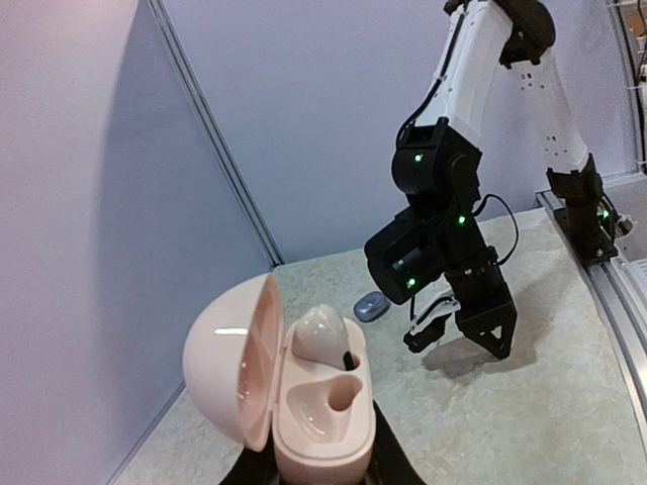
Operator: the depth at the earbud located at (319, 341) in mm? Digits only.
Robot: 77
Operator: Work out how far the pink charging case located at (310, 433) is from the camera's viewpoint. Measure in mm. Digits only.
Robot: 61
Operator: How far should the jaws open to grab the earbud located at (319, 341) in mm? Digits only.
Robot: 13
